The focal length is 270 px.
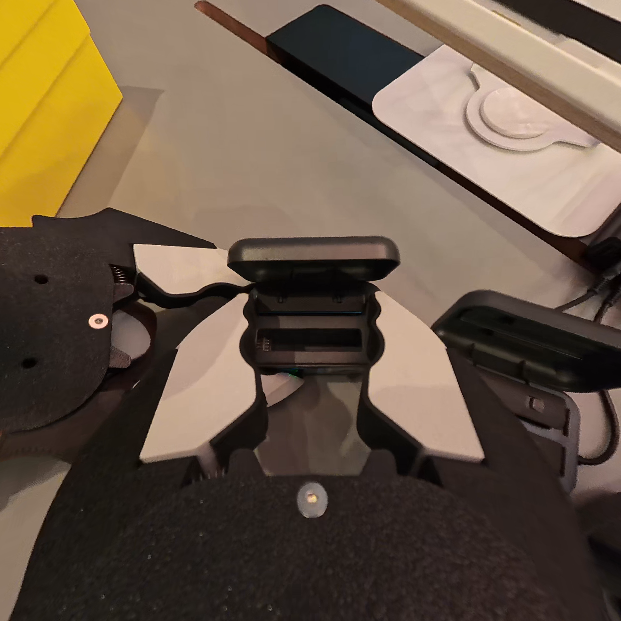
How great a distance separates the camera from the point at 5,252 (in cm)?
9.4

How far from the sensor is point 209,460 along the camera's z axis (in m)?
0.06

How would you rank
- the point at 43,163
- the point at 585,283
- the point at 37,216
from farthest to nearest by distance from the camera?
the point at 43,163 > the point at 585,283 > the point at 37,216

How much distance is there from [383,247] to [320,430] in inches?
4.82

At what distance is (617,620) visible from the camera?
107 mm

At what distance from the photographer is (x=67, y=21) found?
21.5cm

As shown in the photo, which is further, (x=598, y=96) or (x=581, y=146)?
(x=581, y=146)

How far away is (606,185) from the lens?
0.22m

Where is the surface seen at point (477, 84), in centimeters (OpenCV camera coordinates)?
(16.4, -22.2, 26.4)

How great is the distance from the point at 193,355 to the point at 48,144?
10.27 inches

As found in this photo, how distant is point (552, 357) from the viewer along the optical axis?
123mm

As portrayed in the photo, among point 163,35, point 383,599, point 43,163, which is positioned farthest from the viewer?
point 163,35

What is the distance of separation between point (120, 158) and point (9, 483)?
267mm

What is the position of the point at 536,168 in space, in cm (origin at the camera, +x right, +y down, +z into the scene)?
(19.4, -12.1, 22.8)

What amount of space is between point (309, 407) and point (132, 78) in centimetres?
38.8

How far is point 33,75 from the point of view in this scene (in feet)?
0.65

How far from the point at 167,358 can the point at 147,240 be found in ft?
0.23

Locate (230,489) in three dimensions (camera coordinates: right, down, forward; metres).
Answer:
(-0.015, 0.034, 0.051)

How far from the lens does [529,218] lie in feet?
0.69

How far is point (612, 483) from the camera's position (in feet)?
0.50

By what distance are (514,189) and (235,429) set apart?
277 millimetres

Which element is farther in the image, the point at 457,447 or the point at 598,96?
the point at 598,96

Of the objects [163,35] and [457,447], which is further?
[163,35]
